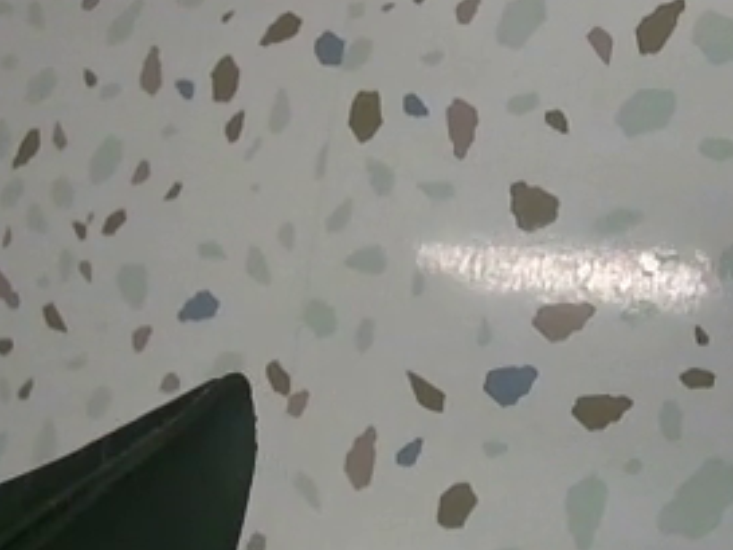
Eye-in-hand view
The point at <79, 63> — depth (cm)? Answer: 47.3 cm
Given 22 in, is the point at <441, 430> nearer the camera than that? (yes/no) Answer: Yes
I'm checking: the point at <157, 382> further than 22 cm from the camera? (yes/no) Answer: Yes
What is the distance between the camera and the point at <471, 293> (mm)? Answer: 341 mm
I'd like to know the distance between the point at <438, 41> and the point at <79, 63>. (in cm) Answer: 18.0 cm
